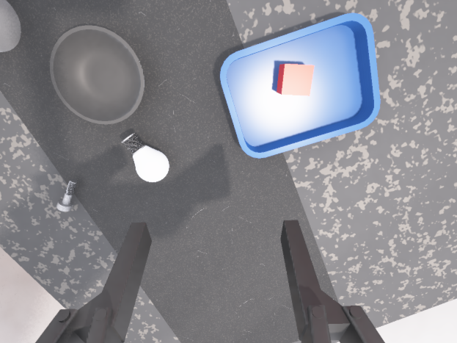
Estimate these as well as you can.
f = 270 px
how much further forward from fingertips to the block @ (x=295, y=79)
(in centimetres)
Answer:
About 14.0 centimetres along the axis.
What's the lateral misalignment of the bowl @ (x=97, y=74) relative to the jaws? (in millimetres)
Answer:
Roughly 119 millimetres left for the bowl @ (x=97, y=74).
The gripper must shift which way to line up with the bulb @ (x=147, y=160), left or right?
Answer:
Going by the photo, left.
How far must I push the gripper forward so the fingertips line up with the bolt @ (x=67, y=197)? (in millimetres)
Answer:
Looks like 118 millimetres.
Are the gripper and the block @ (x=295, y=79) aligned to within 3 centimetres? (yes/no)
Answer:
No.
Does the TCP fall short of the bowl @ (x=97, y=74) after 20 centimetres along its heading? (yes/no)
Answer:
No.
